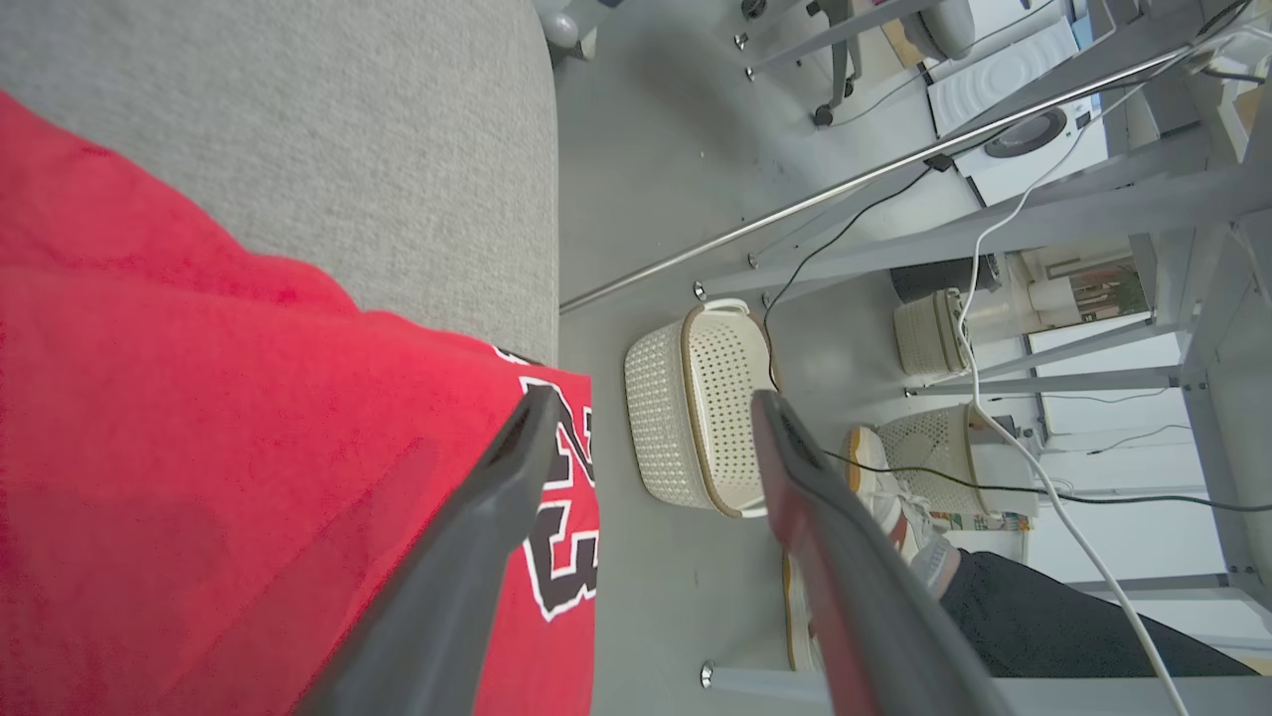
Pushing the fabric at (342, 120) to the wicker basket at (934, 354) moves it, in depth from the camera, farther
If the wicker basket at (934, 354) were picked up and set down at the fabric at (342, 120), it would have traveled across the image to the left.
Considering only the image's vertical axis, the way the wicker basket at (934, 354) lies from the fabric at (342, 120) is down.
